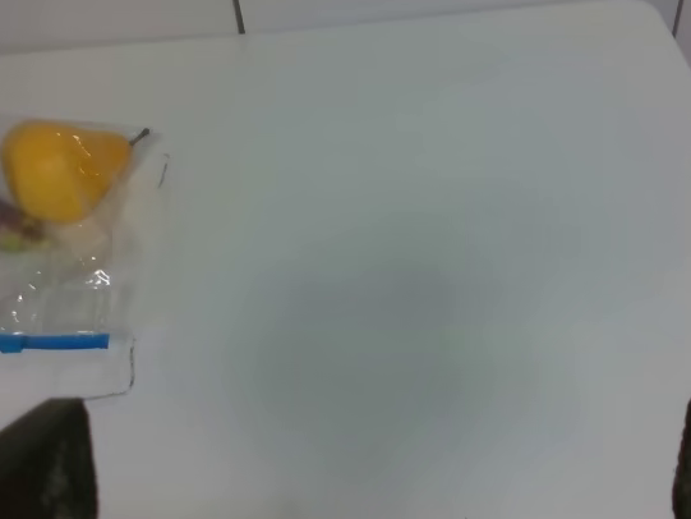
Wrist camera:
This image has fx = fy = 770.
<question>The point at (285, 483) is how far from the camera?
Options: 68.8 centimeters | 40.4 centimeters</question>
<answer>40.4 centimeters</answer>
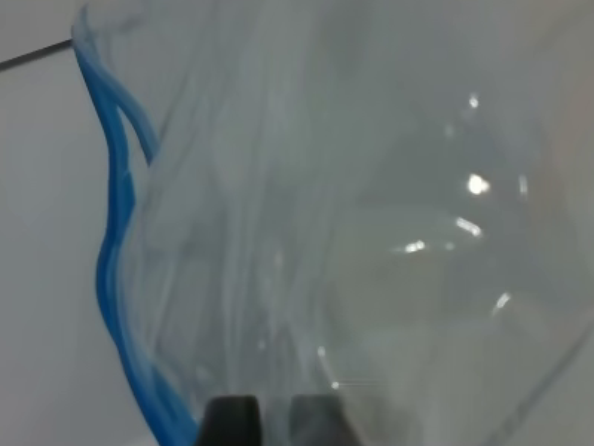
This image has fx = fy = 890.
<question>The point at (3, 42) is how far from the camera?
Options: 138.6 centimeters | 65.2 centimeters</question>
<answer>65.2 centimeters</answer>
